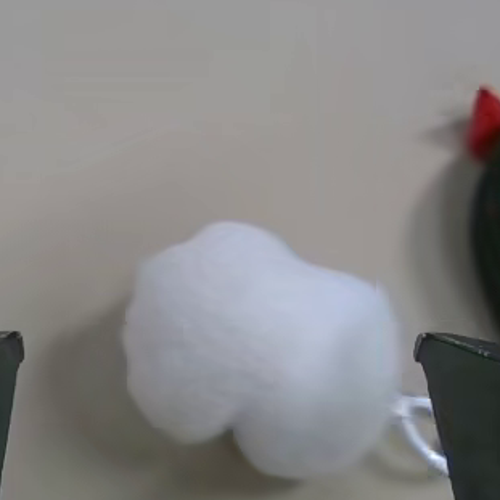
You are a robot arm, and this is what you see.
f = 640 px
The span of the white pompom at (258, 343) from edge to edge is 1.5 in.
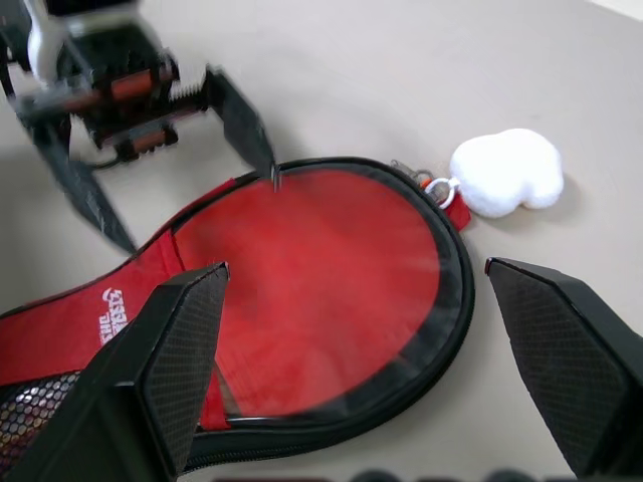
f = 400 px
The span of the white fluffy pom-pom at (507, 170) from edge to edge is 2.4 in.
